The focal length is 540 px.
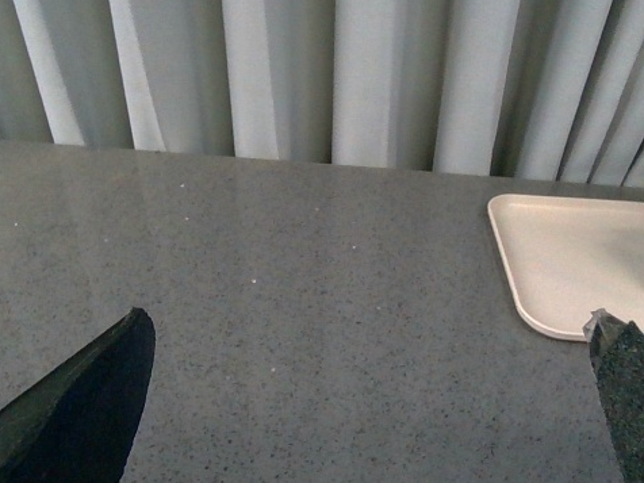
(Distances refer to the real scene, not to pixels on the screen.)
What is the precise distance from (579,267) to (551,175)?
195 millimetres

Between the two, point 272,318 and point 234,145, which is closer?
point 272,318

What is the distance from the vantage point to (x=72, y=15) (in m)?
0.630

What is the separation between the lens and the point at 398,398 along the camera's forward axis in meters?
0.388

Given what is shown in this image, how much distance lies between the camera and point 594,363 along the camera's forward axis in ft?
0.327

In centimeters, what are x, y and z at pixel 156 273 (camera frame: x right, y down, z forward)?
(-15.3, 3.0, 50.0)

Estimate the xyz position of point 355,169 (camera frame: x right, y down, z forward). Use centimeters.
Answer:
(4.2, -9.2, 68.5)

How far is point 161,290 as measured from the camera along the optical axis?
1.573 ft

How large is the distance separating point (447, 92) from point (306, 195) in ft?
0.680

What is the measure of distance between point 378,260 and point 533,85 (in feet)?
0.982

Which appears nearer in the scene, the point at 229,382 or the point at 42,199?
the point at 229,382

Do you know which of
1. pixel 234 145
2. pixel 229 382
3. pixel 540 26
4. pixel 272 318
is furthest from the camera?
pixel 234 145

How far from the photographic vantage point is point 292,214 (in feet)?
1.944

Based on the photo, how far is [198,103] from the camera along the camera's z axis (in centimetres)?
70.1

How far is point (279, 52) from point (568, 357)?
1.431 feet

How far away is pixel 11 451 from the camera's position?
65mm

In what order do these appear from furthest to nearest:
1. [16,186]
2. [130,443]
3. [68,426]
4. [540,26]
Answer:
[16,186], [540,26], [130,443], [68,426]

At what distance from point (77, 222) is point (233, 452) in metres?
0.339

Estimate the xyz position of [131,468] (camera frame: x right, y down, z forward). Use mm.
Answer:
(-118, 140, 338)

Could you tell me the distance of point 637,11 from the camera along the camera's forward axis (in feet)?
1.748

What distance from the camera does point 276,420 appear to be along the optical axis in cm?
37.0

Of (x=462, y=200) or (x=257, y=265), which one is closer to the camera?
(x=257, y=265)

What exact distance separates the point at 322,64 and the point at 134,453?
0.476m
